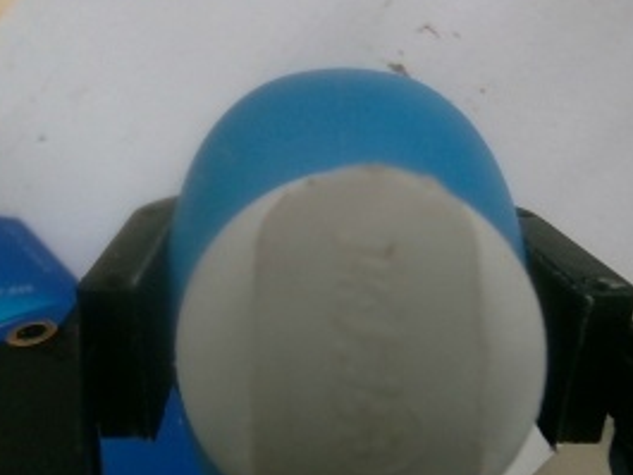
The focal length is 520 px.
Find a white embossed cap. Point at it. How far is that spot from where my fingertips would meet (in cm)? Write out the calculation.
Where the fingertips would meet: pixel (324, 251), depth ≈ 11.4 cm
White embossed cap: pixel (361, 349), depth ≈ 6.1 cm
Forward = object depth - fingertip depth = 6.1 - 11.4 = -5.3 cm
Right of the fingertips ≈ 0.0 cm
Down from the fingertips ≈ 0.8 cm
Total distance = √(forward² + right² + down²) = √((-5.3)² + 0.0² + 0.8²) = 5.4 cm
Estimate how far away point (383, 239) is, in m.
0.062
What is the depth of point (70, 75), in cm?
38.7
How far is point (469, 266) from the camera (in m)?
0.063
